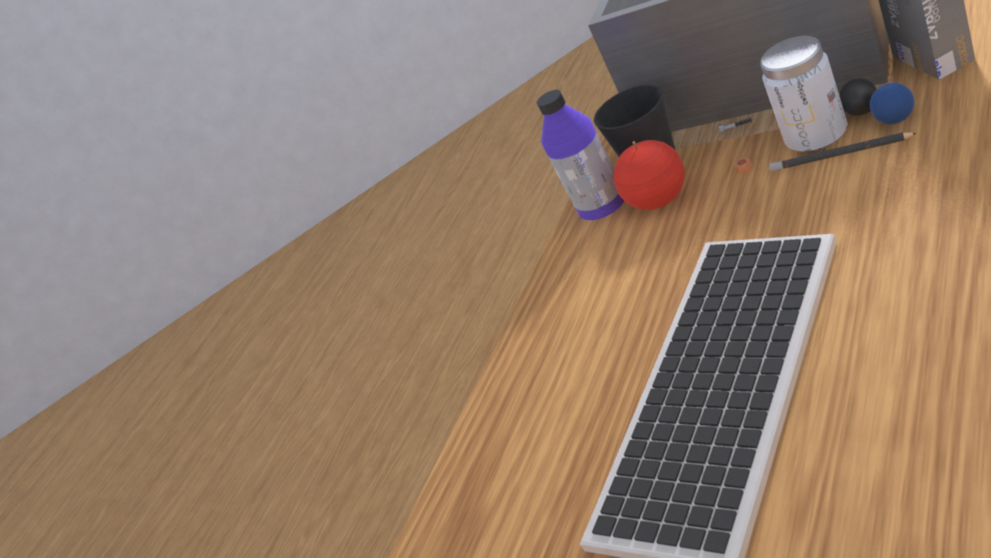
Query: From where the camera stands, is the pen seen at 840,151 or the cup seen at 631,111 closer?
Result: the pen
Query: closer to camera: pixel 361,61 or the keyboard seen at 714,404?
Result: the keyboard seen at 714,404
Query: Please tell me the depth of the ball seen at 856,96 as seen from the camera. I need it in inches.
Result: 38.3 inches
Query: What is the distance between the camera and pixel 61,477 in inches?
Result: 118.7 inches
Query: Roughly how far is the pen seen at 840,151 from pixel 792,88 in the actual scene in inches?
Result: 3.4 inches
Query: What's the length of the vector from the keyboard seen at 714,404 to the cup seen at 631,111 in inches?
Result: 18.7 inches
